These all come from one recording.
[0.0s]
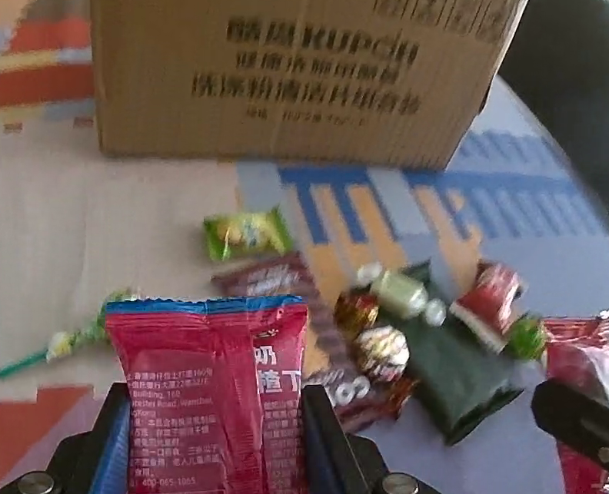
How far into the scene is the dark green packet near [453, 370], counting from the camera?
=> 208 millimeters.
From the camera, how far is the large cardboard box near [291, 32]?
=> 218 millimeters.
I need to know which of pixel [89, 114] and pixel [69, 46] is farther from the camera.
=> Pixel [69, 46].
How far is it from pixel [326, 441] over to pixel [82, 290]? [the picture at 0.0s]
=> 157 millimeters.
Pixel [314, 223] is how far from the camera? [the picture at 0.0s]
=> 263 millimeters.
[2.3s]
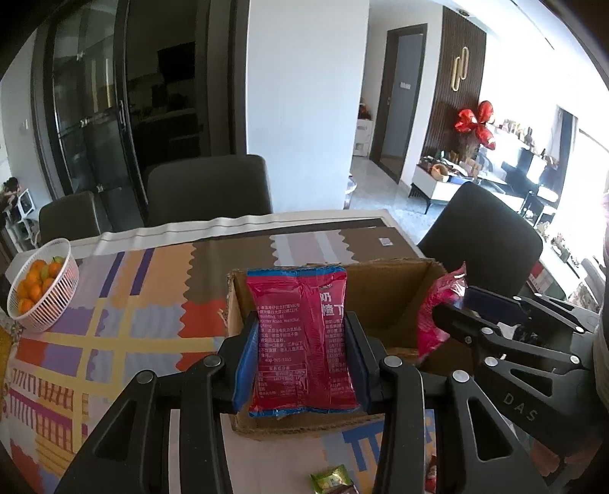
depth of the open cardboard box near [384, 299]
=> 281 millimeters.
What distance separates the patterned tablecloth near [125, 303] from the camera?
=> 336 millimeters.
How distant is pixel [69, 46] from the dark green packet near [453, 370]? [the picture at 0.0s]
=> 377 millimeters.
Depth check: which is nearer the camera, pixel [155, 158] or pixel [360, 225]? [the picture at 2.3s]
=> Pixel [360, 225].
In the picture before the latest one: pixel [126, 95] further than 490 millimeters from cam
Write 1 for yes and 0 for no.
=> 0
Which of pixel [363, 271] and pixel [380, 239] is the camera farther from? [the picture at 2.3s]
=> Pixel [380, 239].
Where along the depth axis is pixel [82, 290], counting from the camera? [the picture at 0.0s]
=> 202 millimeters.
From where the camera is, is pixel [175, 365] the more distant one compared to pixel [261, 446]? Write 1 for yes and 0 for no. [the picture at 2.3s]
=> 1
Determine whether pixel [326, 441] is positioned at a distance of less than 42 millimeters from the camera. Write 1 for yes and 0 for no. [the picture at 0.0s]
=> 0
